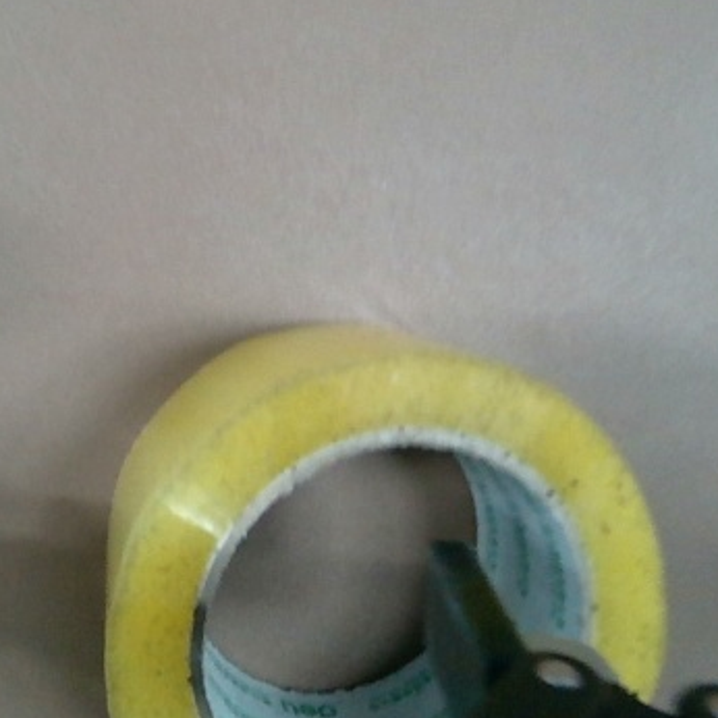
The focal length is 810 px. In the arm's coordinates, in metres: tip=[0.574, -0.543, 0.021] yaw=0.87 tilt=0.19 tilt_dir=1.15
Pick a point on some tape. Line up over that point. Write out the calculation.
Tape: pixel (206, 492)
Where the gripper would land: (203, 587)
Gap right in the image: about -0.002 m
Gap up in the image: about 0.029 m
Image right, in the arm's axes = (cos(yaw), sin(yaw)) = (cos(0.87), sin(0.87)) = (0.645, 0.764)
Image up, in the arm's axes = (-sin(yaw), cos(yaw)) = (-0.764, 0.645)
Move = gap right * image right + gap up * image up = -0.002 * (0.645, 0.764) + 0.029 * (-0.764, 0.645) = (-0.023, 0.017) m
New position = tip + move = (0.574, -0.543) + (-0.023, 0.017) = (0.551, -0.526) m
Length of the move = sqrt((-0.023)^2 + 0.017^2) = 0.029 m
Lined up to begin with (within 0.02 m)? 0.029 >= 0.02, so no
